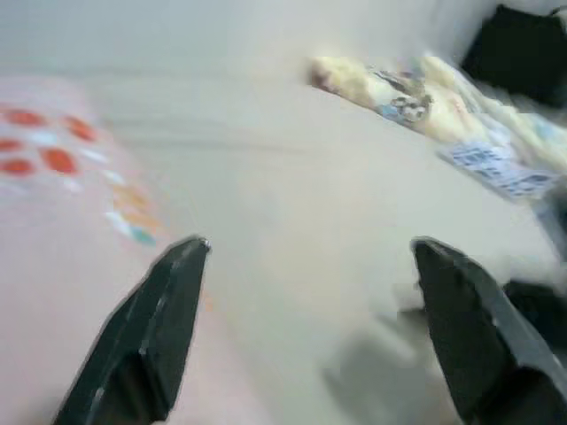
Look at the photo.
- The pillow at (x=53, y=204) nearer to the lens than point (x=424, y=123)?
= yes
- Point (x=411, y=332) nearer to the lens than point (x=25, y=146)?
= no
- Point (x=440, y=330) nearer to the lens than point (x=398, y=346)?
= yes
- Point (x=409, y=338) nearer to the lens than point (x=70, y=220)?
= no
